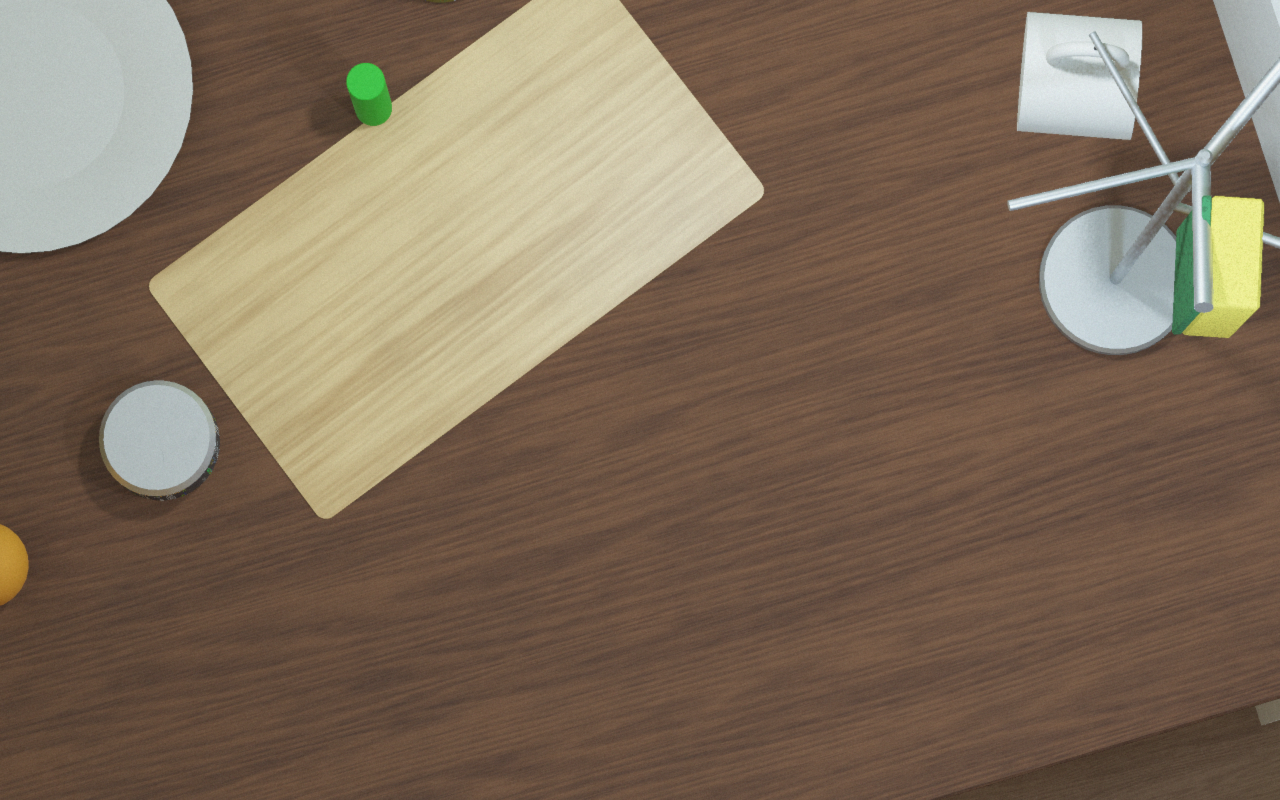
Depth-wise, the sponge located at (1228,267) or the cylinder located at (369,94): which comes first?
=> sponge
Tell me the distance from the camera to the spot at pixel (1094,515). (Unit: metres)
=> 2.60
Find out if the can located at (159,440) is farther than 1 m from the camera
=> yep
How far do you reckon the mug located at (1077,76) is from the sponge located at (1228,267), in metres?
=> 0.21
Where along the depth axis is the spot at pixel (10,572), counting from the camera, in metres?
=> 2.54
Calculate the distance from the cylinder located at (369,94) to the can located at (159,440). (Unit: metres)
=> 0.29
